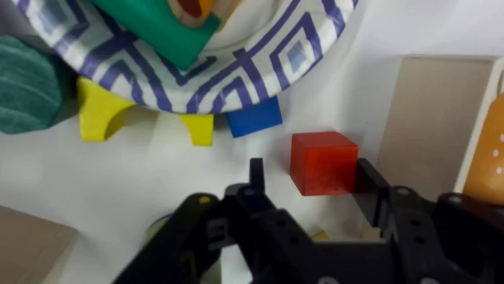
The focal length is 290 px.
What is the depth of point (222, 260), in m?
0.204
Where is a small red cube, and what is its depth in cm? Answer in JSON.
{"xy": [323, 168], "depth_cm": 15.9}
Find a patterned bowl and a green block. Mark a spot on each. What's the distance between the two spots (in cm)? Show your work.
Patterned bowl: at (252, 79), depth: about 13.4 cm
Green block: at (34, 84), depth: about 11.5 cm
Offset across the image: about 8.7 cm
Depth offset = 13.4 - 11.5 = 1.9 cm
Total distance = sqrt(offset across the image^2 + depth offset^2) = sqrt(8.7^2 + 1.9^2) = 8.9 cm
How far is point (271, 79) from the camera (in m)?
0.132
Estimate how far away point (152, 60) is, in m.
0.138
